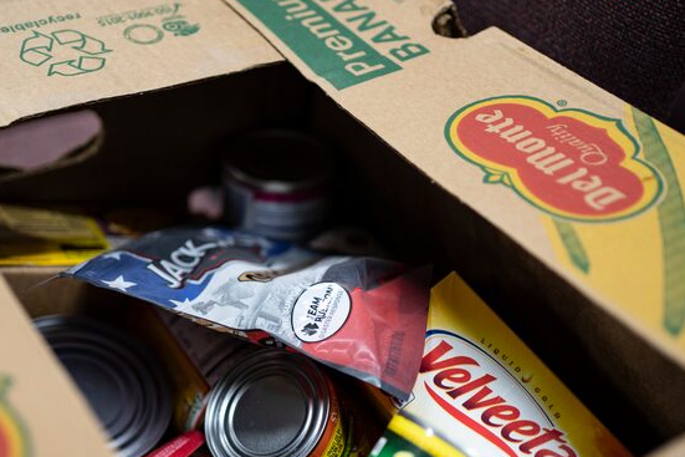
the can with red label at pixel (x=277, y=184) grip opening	75 millimeters
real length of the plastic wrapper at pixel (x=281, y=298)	191 millimeters
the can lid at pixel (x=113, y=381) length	91 millimeters
